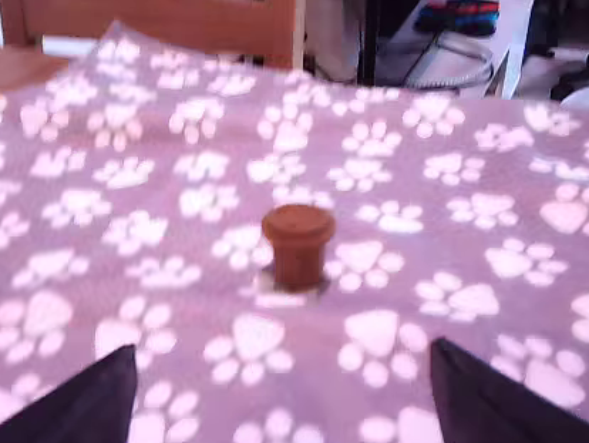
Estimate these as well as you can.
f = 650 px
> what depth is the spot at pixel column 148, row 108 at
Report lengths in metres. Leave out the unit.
0.389
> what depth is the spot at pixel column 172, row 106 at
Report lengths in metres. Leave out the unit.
0.395
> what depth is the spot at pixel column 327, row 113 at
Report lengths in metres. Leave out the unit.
0.390
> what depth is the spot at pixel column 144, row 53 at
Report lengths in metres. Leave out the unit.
0.512
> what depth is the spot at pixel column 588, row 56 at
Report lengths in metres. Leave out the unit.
2.208
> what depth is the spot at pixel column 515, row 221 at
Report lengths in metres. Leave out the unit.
0.309
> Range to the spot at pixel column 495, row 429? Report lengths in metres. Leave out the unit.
0.103
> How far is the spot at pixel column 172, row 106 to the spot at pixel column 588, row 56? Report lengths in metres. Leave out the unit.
2.143
